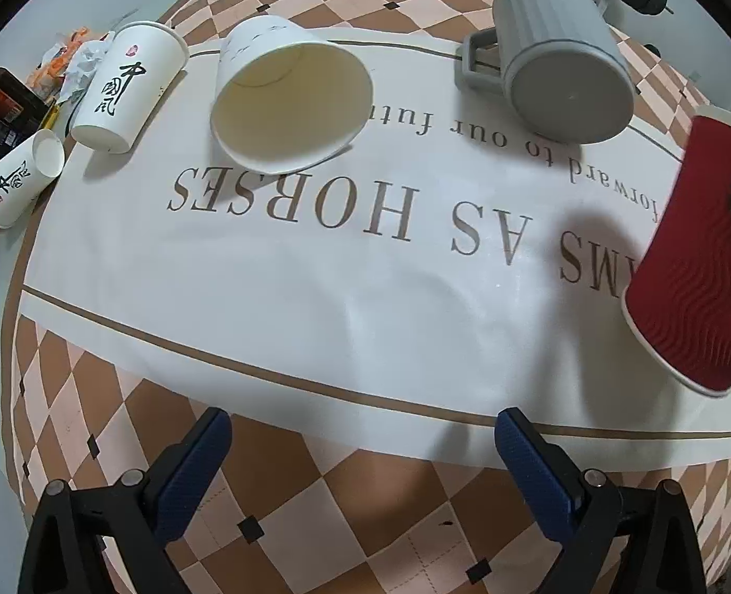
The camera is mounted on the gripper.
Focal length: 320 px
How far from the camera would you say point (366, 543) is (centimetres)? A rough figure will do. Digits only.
12

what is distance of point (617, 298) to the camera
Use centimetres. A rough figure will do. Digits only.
14

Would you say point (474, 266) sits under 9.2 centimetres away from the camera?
No.

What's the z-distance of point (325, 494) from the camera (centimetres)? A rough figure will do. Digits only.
13

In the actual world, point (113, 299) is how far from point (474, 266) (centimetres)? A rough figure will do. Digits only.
20

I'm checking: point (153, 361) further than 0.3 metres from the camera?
No.

